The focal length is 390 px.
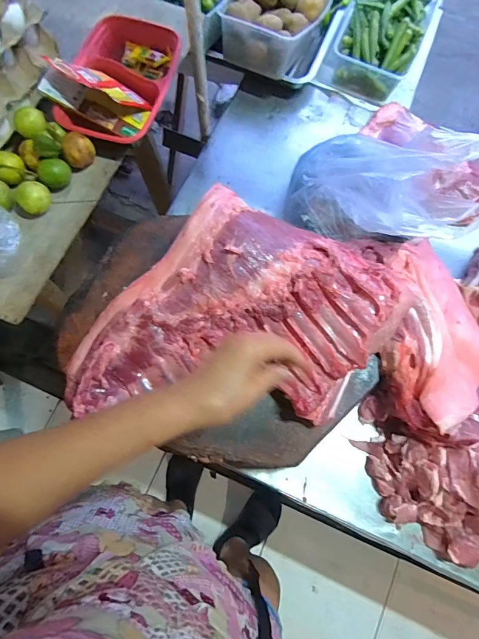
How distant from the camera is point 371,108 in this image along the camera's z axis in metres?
0.807

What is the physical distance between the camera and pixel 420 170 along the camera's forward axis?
56.3 centimetres

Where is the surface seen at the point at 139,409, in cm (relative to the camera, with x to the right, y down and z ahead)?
(-9.2, 8.3, 35.8)

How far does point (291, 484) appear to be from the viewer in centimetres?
62.8

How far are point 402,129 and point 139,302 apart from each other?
0.609 meters

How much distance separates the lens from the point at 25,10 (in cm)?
52.3

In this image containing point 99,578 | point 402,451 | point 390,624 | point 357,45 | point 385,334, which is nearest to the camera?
point 99,578

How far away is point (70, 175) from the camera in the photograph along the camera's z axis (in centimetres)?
58.9

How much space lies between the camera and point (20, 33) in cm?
51.9

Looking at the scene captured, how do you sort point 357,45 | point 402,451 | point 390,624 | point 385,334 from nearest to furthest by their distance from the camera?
1. point 385,334
2. point 402,451
3. point 357,45
4. point 390,624

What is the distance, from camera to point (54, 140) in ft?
1.774

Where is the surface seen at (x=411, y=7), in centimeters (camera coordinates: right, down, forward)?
(34.3, -62.2, 78.1)

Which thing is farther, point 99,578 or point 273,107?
point 273,107

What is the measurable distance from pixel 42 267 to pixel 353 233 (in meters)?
0.485

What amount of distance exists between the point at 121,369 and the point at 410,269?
0.453 metres

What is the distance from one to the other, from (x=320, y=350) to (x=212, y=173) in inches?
17.22

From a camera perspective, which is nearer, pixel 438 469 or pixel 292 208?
pixel 438 469

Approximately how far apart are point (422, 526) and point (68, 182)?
764 millimetres

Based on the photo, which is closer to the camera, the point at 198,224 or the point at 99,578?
the point at 99,578

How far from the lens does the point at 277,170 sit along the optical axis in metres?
0.764

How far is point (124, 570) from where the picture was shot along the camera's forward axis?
31.3cm

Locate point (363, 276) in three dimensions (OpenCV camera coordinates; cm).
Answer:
(16.3, -5.7, 51.6)

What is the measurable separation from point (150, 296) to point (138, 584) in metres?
0.333
